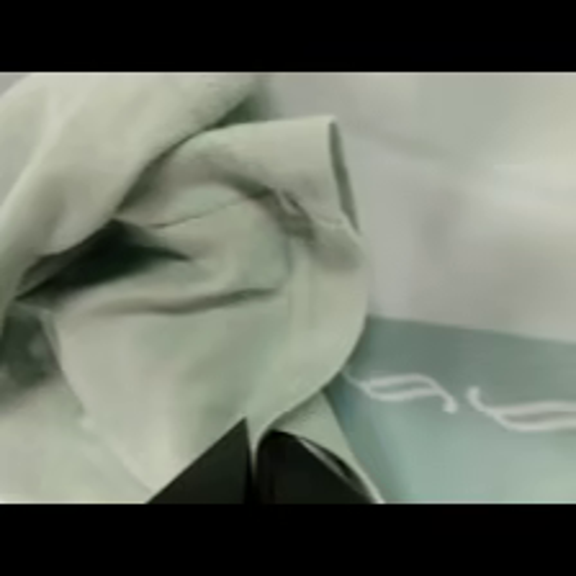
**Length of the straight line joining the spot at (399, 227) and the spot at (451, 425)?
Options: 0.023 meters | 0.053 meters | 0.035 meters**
0.053 meters

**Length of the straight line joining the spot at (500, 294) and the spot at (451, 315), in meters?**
0.013 meters

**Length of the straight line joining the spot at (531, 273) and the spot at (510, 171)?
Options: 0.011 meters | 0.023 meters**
0.023 meters

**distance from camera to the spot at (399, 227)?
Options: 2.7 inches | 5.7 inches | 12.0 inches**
5.7 inches

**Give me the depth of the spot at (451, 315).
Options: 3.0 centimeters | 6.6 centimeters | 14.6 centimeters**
14.6 centimeters

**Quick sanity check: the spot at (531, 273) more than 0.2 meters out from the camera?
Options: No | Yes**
No

